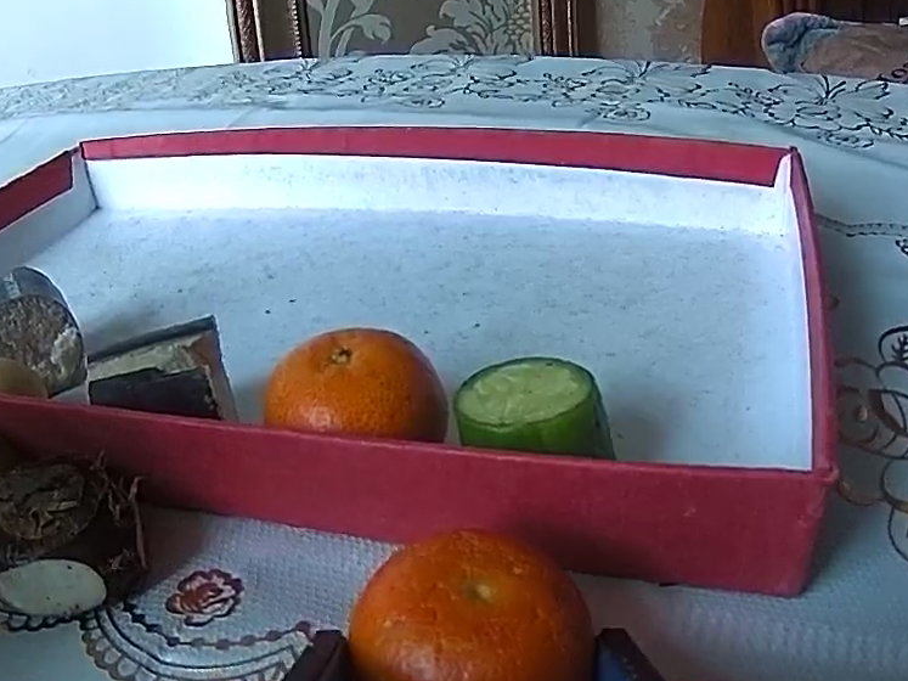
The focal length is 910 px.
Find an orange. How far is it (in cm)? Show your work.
Location: (472, 629)
Opposite edges: (350, 649), (592, 649)
Apparent span = 592 - 350 = 242 px
Real span ~ 3.6 cm
Distance from the camera = focal length * real span / apparent span = 910 * 3.6 / 242 = 13.5 cm
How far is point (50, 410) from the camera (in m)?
0.201
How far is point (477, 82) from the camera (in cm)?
53.5
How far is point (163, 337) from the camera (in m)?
0.219
